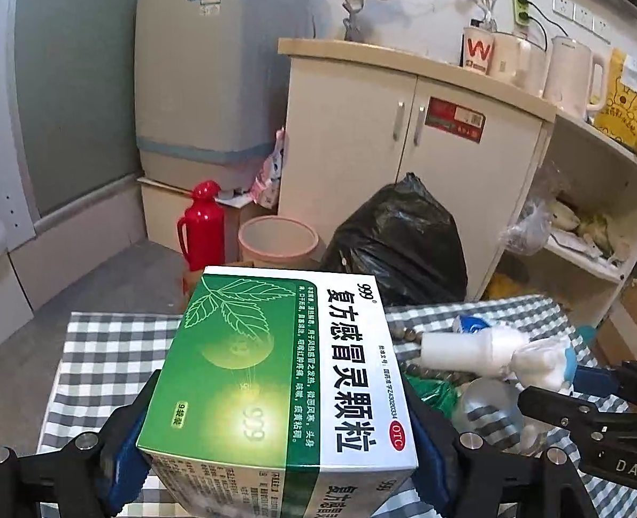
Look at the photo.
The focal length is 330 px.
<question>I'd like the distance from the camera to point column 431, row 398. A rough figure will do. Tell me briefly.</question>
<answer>Relative to the camera, point column 431, row 398 sits at a depth of 8 inches.</answer>
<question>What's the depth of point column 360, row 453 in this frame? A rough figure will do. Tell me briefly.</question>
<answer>The z-distance from the camera to point column 360, row 453 is 3 inches.</answer>
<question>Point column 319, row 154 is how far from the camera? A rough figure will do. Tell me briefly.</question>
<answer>In camera coordinates, point column 319, row 154 has a depth of 36 inches.</answer>
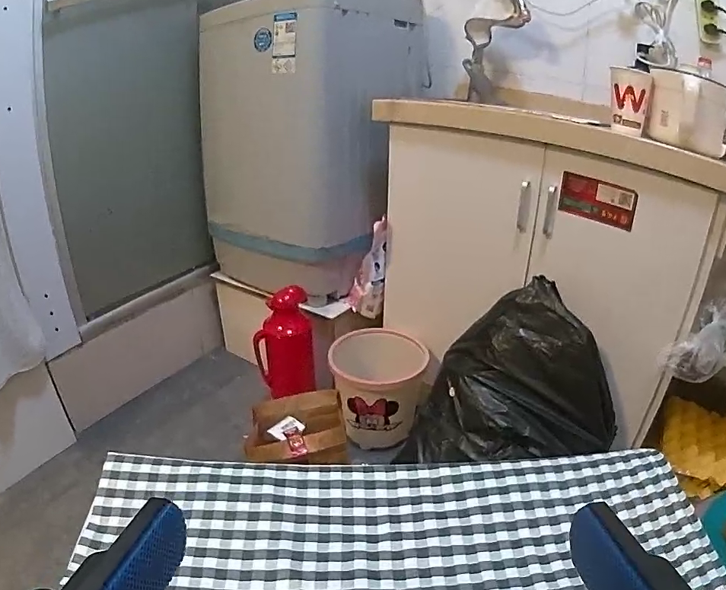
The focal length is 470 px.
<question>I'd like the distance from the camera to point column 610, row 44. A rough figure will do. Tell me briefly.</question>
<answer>Relative to the camera, point column 610, row 44 sits at a depth of 38 inches.</answer>
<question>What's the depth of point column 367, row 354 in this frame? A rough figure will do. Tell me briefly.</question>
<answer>The z-distance from the camera to point column 367, row 354 is 46 inches.</answer>
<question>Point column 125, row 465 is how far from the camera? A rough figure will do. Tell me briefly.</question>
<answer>In camera coordinates, point column 125, row 465 has a depth of 15 inches.</answer>
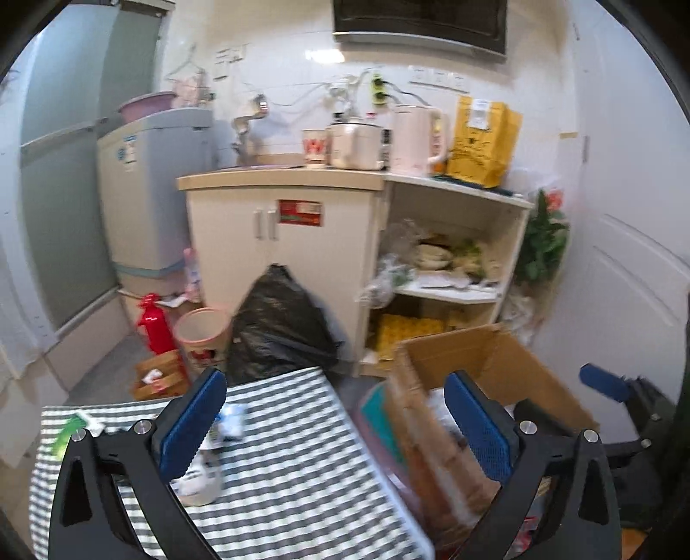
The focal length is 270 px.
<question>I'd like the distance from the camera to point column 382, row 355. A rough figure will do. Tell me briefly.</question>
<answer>Relative to the camera, point column 382, row 355 sits at a depth of 39 inches.</answer>
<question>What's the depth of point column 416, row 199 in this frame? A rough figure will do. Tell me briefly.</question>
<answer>The z-distance from the camera to point column 416, row 199 is 41 inches.</answer>
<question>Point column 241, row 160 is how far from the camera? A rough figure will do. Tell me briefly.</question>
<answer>In camera coordinates, point column 241, row 160 has a depth of 40 inches.</answer>
